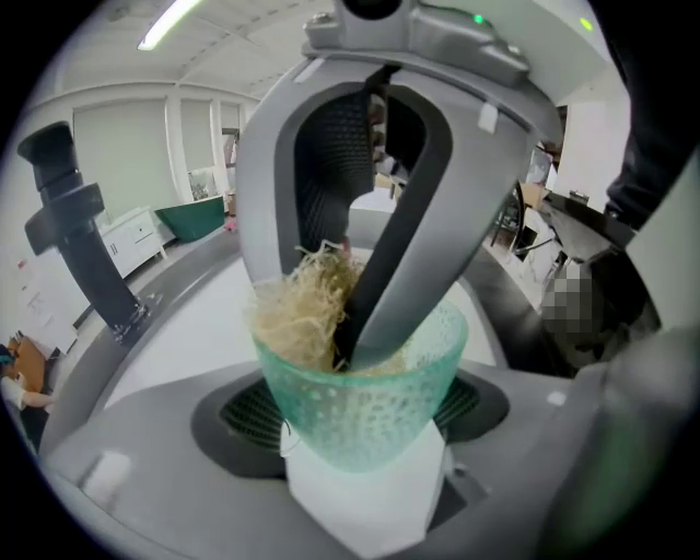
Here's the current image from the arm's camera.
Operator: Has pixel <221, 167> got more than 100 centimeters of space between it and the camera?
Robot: Yes.
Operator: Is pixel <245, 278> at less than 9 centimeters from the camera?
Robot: No.
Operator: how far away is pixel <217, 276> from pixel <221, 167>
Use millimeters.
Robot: It's about 4399 millimeters.
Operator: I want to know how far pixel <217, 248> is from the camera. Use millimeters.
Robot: Depth: 212 millimeters.
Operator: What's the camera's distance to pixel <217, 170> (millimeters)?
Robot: Its depth is about 2583 millimeters.
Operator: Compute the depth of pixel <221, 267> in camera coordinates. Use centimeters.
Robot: Roughly 18.2 centimeters from the viewpoint.
